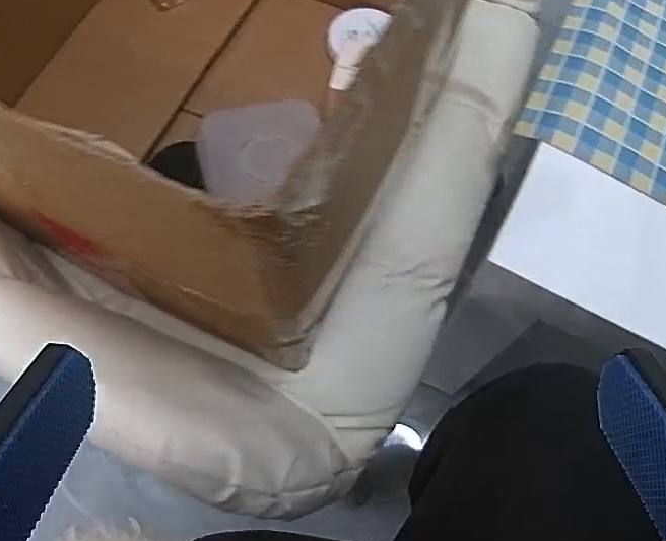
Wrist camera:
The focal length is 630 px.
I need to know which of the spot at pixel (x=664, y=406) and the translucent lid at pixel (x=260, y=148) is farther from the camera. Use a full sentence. Out of the spot at pixel (x=664, y=406) and the translucent lid at pixel (x=260, y=148), the one further from the camera is the translucent lid at pixel (x=260, y=148).
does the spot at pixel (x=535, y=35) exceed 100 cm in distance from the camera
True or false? False
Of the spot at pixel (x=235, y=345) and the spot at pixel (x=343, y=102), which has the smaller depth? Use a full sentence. From the camera's viewpoint, the closer of the spot at pixel (x=235, y=345) and the spot at pixel (x=343, y=102) is the spot at pixel (x=343, y=102).
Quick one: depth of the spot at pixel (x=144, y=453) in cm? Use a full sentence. Looking through the camera, the spot at pixel (x=144, y=453) is about 25.5 cm away.
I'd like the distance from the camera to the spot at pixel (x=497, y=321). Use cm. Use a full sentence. Measured from the camera, the spot at pixel (x=497, y=321) is 45.1 cm away.
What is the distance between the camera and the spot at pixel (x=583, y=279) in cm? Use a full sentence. In this image, the depth of the spot at pixel (x=583, y=279) is roughly 35.4 cm.
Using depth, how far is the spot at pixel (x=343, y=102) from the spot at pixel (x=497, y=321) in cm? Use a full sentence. distance from the spot at pixel (x=343, y=102) to the spot at pixel (x=497, y=321) is roughly 30.2 cm
